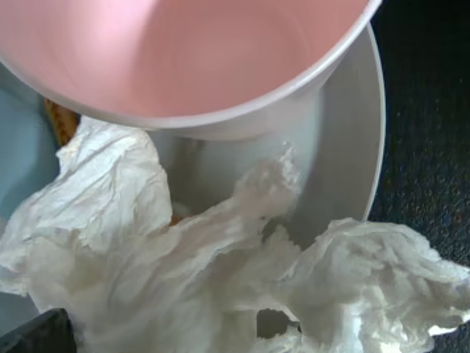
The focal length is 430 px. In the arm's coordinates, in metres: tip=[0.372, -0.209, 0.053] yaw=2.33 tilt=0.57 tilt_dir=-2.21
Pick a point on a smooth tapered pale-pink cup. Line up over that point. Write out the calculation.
Smooth tapered pale-pink cup: pixel (183, 37)
Going straight down, the gripper lands at: (272, 330)
Offset right in the image ≈ -0.036 m
Offset up in the image ≈ 0.087 m
Image right, in the arm's axes = (cos(yaw), sin(yaw)) = (cos(2.33), sin(2.33)) = (-0.688, 0.725)
Image up, in the arm's axes = (-sin(yaw), cos(yaw)) = (-0.725, -0.688)
Move = offset right × image right + offset up × image up = -0.036 × (-0.688, 0.725) + 0.087 × (-0.725, -0.688) = (-0.038, -0.086) m
New position = tip + move = (0.372, -0.209) + (-0.038, -0.086) = (0.334, -0.295) m
Length of the move = √((-0.038)² + (-0.086)²) = 0.094 m
Lined up before moving (within 0.02 m)? 0.094 ≥ 0.02, so no
